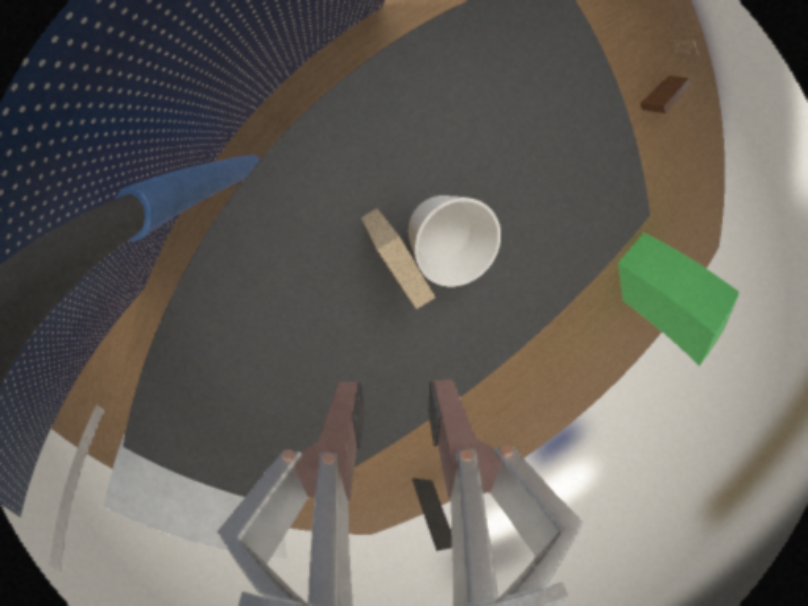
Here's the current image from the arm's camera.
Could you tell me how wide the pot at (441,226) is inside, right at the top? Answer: 12.8 centimetres
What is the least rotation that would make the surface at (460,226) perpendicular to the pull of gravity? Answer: 0 degrees
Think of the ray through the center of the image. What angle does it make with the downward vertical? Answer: 36 degrees
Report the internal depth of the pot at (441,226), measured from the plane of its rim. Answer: 6.9 centimetres
